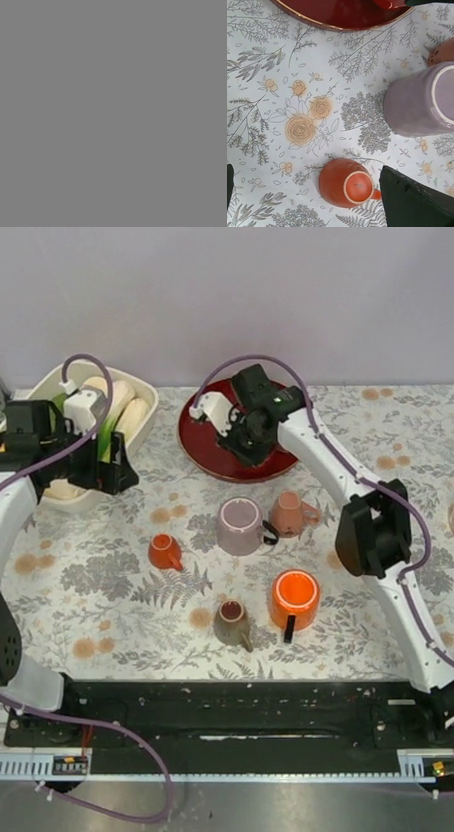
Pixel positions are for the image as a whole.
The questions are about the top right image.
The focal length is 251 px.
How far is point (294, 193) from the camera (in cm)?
32.3
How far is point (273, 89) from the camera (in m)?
0.323
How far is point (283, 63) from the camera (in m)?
0.328
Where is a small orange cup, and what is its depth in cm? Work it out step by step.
Position in the image: (348, 182)
Opposite edges: (340, 158), (354, 207)
Size in pixels = √((354 − 340)² + (207 − 158)²) = 51 px
Actual size ≈ 6.3 cm
Depth = focal length × actual size ÷ size in pixels = 251 × 6.3 ÷ 51 = 31.0 cm
